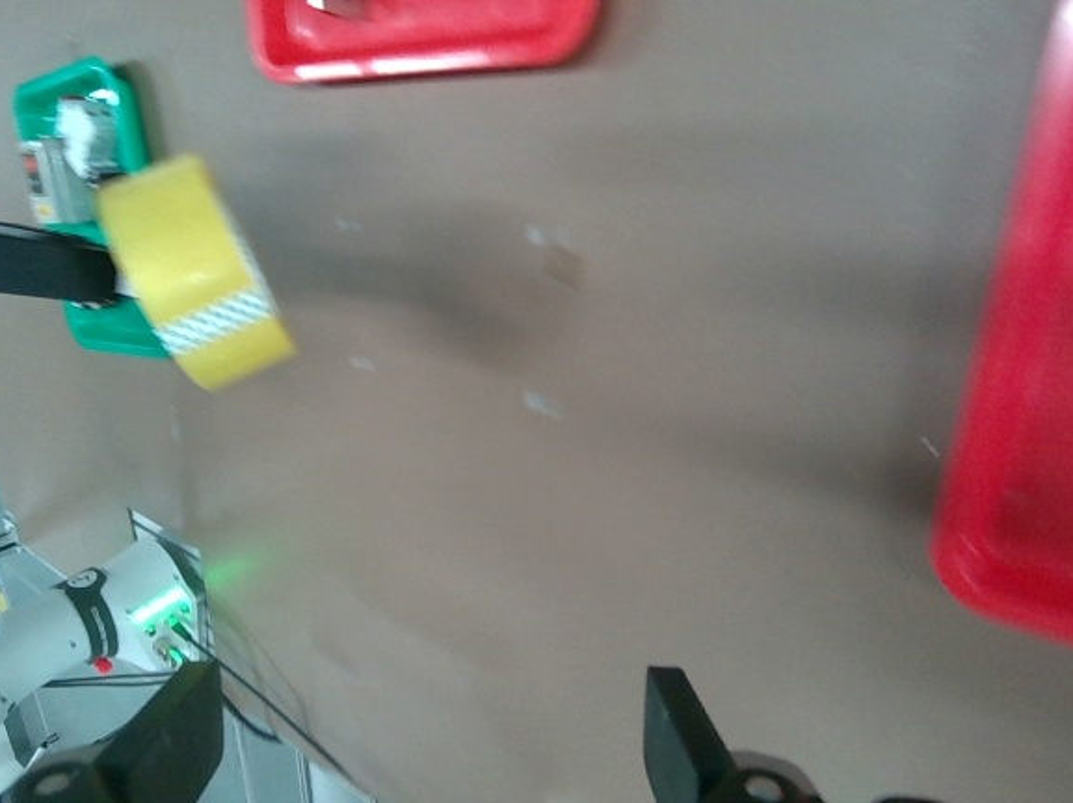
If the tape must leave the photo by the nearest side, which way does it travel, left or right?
left
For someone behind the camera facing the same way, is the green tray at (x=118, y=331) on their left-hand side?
yes
